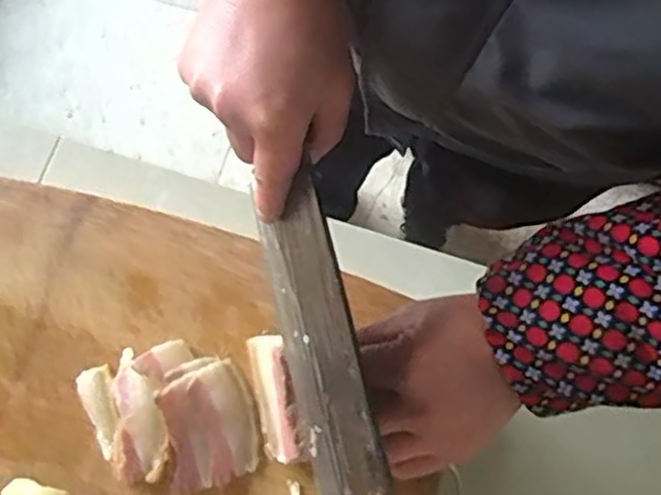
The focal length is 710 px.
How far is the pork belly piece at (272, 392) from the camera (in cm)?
46.0
